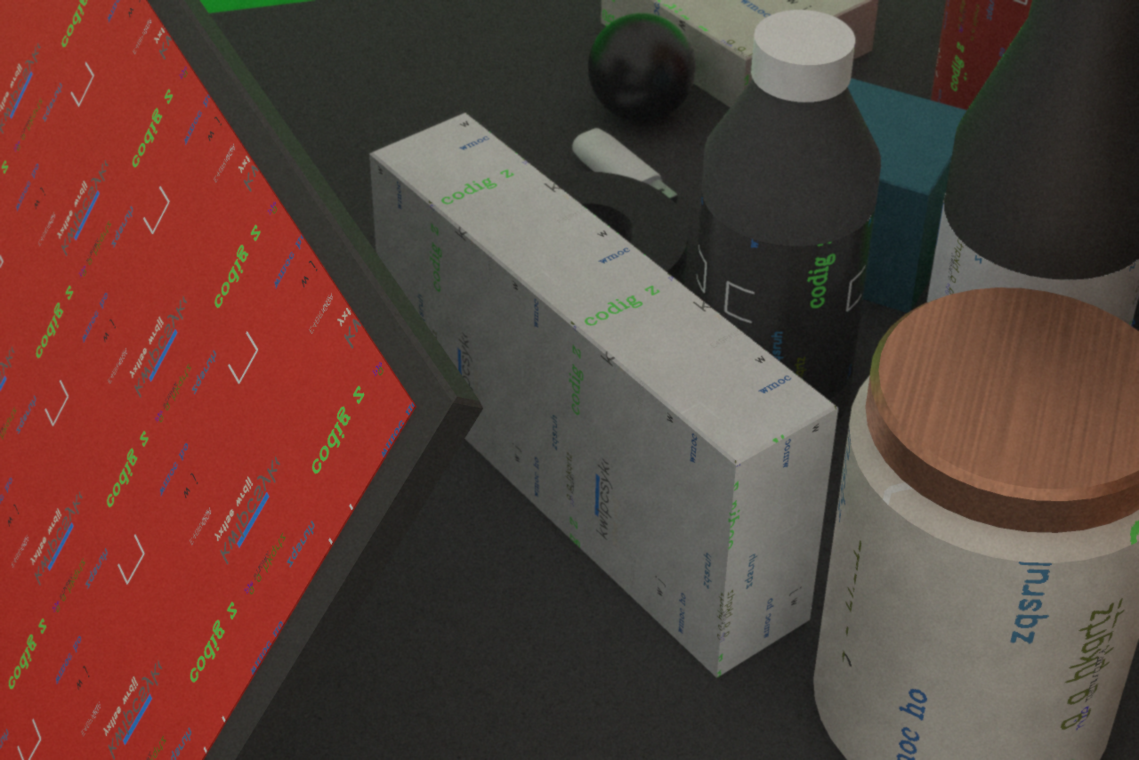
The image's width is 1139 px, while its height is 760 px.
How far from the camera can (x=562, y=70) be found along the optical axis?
0.849m

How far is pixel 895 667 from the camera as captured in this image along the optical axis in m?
0.543

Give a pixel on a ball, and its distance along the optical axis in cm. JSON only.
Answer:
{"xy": [642, 67], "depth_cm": 79.2}

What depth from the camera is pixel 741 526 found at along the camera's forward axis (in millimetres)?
571

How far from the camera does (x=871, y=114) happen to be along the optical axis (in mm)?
734

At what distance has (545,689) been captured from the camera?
608mm

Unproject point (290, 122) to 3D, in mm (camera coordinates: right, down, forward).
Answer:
(-112, -103, 820)

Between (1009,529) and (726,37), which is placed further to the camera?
(726,37)

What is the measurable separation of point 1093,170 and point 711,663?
18.1cm

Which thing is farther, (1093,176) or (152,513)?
(1093,176)

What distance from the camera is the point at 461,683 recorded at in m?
0.609

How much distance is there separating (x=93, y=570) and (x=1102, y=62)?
29.1 cm

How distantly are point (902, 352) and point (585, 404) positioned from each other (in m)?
0.114

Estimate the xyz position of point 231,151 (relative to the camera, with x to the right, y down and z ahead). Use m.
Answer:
(-0.081, -0.055, 0.493)

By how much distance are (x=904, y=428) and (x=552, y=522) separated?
18.0 cm

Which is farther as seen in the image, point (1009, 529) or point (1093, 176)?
point (1093, 176)

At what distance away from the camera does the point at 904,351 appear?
52.6cm

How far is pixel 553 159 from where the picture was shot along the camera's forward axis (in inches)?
31.63

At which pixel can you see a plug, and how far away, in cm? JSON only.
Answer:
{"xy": [616, 159], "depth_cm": 78.7}
